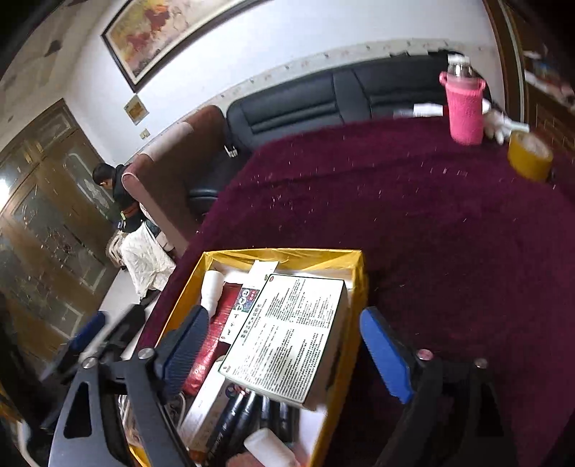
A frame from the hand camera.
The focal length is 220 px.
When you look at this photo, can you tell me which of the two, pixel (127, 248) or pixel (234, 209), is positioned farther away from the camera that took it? Pixel (127, 248).
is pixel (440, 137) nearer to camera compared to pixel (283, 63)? Yes.
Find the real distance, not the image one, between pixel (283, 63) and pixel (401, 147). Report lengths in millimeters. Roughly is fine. 1358 mm.
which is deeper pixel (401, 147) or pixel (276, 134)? Pixel (276, 134).
